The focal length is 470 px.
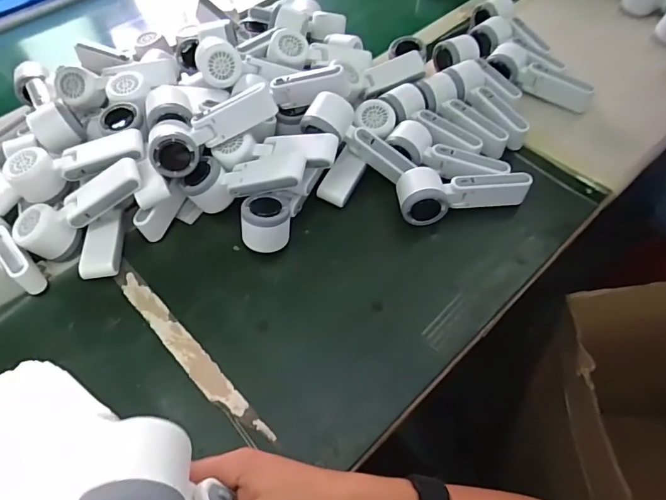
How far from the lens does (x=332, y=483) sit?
12.37 inches

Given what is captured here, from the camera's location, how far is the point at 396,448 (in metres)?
0.740

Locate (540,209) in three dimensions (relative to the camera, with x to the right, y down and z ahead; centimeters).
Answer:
(26.5, -5.2, 59.7)

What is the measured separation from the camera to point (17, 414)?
435mm

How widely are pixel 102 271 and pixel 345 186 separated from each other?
0.315 metres

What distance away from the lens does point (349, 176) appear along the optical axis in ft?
2.040

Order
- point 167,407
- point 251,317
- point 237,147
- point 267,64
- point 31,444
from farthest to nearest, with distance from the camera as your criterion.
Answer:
point 267,64 → point 237,147 → point 251,317 → point 167,407 → point 31,444

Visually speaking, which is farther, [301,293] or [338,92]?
[338,92]

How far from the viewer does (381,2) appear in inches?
40.04

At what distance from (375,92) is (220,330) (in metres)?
0.410

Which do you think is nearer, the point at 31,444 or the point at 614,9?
the point at 31,444

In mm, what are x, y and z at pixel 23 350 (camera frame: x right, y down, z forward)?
(-343, 111, 518)

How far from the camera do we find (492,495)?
1.161 ft

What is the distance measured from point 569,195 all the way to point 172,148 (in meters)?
0.507

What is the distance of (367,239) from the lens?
59.5 cm

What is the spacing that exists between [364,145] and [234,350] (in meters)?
0.300

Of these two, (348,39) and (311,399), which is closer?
(311,399)

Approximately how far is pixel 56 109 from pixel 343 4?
2.316 ft

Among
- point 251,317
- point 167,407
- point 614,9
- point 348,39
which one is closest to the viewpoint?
point 167,407

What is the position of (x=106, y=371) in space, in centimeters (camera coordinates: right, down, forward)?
(-24.4, 13.0, 50.2)

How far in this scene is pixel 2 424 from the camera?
42.9cm

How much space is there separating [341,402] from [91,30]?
105.2 cm

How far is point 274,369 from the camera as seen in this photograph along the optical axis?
0.501 meters
